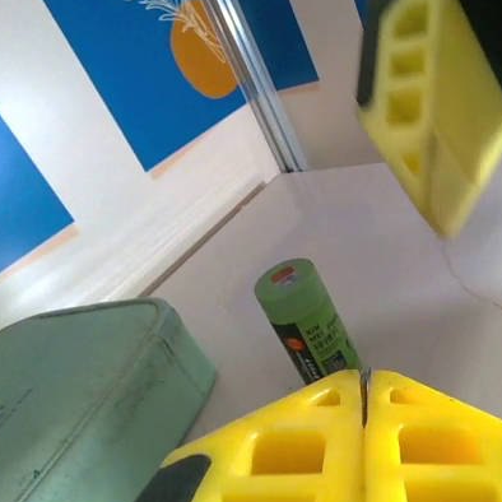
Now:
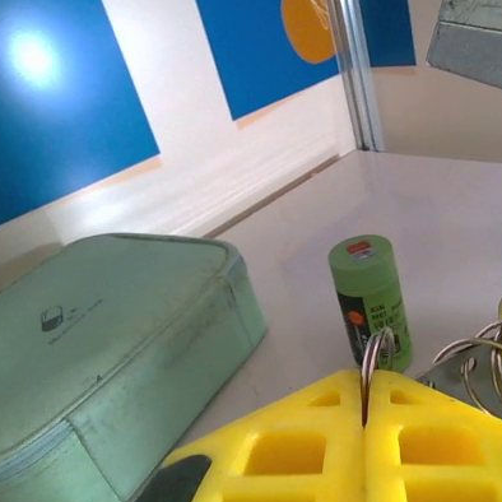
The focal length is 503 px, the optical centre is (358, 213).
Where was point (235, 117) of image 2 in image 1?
[147, 168]
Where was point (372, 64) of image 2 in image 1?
[277, 87]
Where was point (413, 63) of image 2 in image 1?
[316, 78]
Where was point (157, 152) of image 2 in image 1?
[70, 220]
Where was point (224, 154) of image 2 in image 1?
[144, 207]
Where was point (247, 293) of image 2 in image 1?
[187, 344]
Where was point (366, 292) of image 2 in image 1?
[298, 317]
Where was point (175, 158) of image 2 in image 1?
[92, 222]
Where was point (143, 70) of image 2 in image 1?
[37, 141]
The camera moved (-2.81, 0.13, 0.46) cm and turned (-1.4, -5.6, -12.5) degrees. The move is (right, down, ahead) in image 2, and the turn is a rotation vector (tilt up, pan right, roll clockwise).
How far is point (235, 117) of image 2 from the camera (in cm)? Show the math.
Same point in image 1: (147, 168)
Lens distortion: small
With the camera's turn undone = (147, 168) rotated by (1.4, 5.6, 12.5) degrees = (217, 119)
Shift in x = 217 - 235 = -18 px
Pixels from centre = 217 - 358 = -141 px
Depth = (focal length · move right - pixels from centre · move ahead) / shift = (503 · (-2.81) - (-141) · 0.46) / (-18) = (-1413.43 - (-64.86)) / (-18) = -1348.57 / (-18) = 74.9 cm
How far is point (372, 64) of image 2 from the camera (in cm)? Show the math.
Same point in image 1: (277, 87)
Lens distortion: small
With the camera's turn undone = (277, 87) rotated by (1.4, 5.6, 12.5) degrees = (356, 66)
Shift in x = 356 - 372 = -16 px
Pixels from centre = 356 - 358 = -2 px
Depth = (focal length · move right - pixels from centre · move ahead) / shift = (503 · (-2.81) - (-2) · 0.46) / (-16) = (-1413.43 - (-0.92)) / (-16) = -1412.51 / (-16) = 88.3 cm
